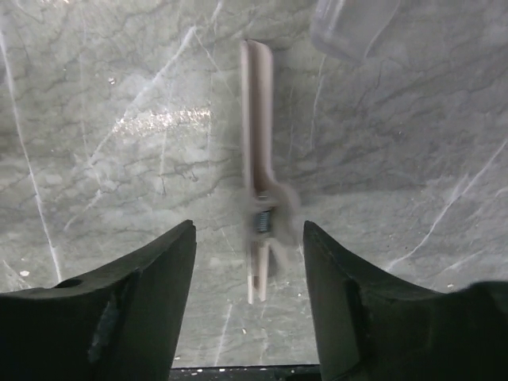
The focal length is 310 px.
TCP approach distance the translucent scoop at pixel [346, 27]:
0.048 m.
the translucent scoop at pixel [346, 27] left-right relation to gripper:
Right.
